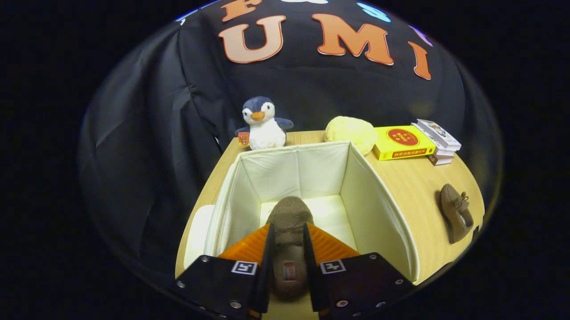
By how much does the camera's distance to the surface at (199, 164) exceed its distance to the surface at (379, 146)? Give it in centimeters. 30.9 centimetres
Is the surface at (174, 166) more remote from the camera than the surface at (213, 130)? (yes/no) no
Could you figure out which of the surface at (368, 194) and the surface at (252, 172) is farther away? the surface at (252, 172)
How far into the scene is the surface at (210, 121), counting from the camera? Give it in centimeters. 67.3 centimetres
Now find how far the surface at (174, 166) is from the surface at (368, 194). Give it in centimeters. 81.6 centimetres
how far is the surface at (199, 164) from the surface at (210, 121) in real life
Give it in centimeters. 28.5 centimetres
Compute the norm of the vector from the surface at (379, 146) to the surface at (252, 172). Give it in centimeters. 40.5 centimetres
